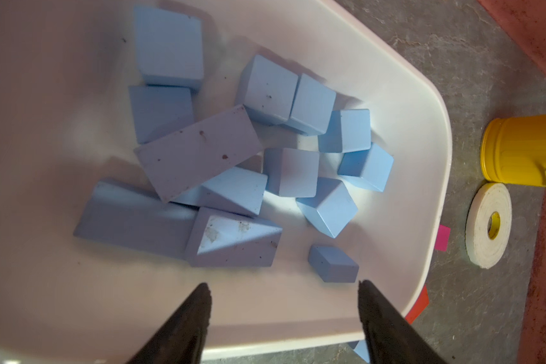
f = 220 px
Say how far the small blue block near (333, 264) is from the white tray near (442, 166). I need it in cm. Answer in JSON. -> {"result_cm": 10.8}
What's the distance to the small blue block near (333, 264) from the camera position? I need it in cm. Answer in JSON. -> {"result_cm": 16.4}
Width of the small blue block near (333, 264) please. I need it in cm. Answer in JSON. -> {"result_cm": 2.7}
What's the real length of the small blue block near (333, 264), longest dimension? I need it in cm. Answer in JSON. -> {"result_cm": 4.0}
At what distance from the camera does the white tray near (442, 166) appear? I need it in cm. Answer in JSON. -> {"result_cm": 16.5}
